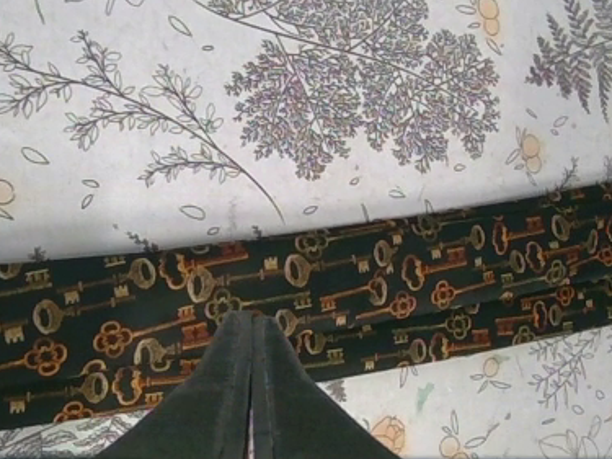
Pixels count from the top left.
**Please tell me the depth of point (240, 49) as seen from the camera. (in metres)**
0.234 m

**Compute the depth of point (146, 142) in camera coordinates. (in metres)**
0.217 m

**How much extra distance from the camera does point (322, 53) have compared with point (22, 155)? (in metres)**
0.052 m

**Which is nearest the camera out of point (478, 245) and point (593, 26)?**
Point (478, 245)

**Depth estimate for point (257, 285), please. (in metres)**
0.231 m

